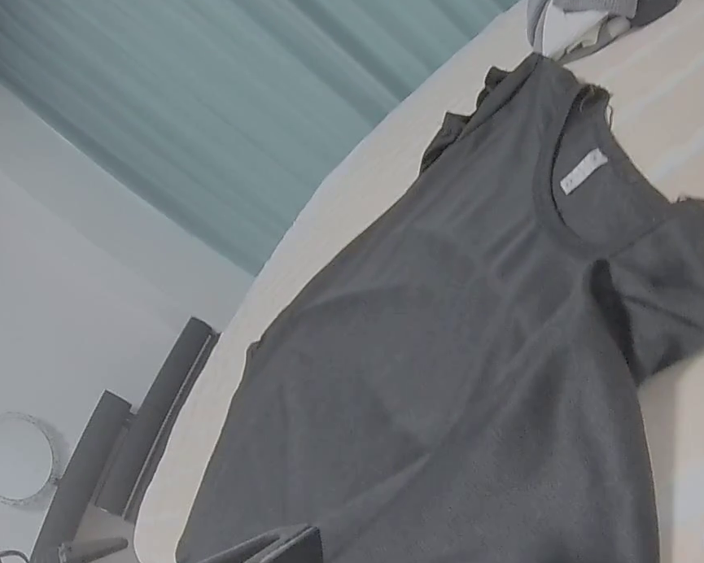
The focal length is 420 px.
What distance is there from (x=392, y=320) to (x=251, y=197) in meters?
2.335

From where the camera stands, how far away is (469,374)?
0.665ft

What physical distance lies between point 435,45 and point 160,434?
236.8cm

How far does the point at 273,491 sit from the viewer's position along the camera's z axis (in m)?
0.320

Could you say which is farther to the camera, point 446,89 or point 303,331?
point 446,89

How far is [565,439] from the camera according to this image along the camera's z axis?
12.1 centimetres

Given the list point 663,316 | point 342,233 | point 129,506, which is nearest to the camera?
point 663,316

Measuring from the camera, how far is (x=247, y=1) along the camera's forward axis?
5.538 ft

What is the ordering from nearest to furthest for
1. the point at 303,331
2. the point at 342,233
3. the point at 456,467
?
1. the point at 456,467
2. the point at 303,331
3. the point at 342,233

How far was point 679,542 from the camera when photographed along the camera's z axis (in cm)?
7.4

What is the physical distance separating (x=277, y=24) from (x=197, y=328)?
1750 millimetres

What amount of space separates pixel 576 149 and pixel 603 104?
55 millimetres

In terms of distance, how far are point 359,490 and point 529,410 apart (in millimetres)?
130

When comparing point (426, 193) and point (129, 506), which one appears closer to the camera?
point (426, 193)

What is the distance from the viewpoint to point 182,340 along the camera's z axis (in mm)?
2607

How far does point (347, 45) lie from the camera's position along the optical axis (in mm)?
1685

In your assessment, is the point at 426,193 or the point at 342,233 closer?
the point at 426,193

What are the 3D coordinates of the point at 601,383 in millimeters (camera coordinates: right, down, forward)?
(79, 33, 116)

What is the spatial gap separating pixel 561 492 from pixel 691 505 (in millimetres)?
42

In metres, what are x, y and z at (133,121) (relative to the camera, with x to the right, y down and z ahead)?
(-1.278, -0.890, 2.372)

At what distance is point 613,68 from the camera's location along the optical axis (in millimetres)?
277

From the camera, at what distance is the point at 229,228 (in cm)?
275.6

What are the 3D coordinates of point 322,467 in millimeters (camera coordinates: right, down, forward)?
(-25, 125, 282)
